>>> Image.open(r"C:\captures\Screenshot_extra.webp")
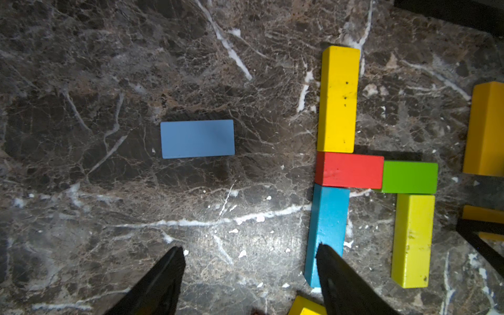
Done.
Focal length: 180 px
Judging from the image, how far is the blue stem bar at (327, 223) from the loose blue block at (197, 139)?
13.7 centimetres.
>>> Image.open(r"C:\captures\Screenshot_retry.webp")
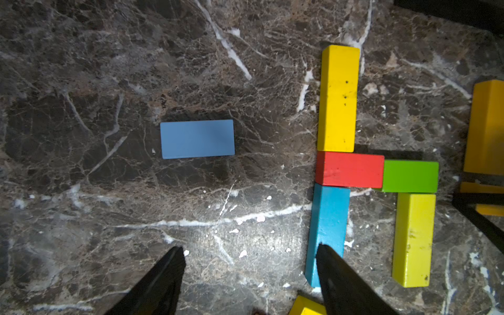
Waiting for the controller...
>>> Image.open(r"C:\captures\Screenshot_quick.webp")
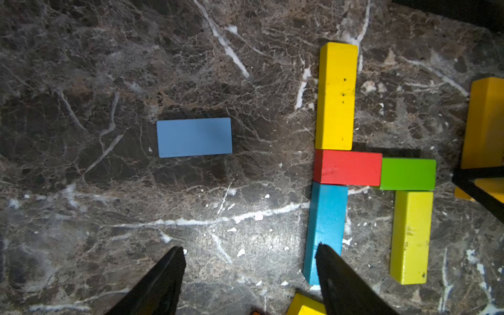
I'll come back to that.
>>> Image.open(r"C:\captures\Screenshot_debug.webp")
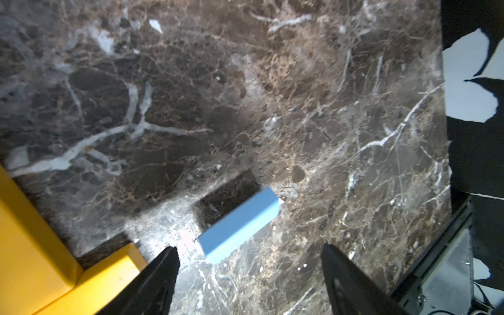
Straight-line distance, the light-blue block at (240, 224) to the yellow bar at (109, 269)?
7.7 centimetres.
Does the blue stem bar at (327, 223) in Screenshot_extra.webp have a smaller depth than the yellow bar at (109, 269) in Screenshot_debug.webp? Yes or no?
No.
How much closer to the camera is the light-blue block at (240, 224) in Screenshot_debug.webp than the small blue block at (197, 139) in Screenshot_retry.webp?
3.2 centimetres.
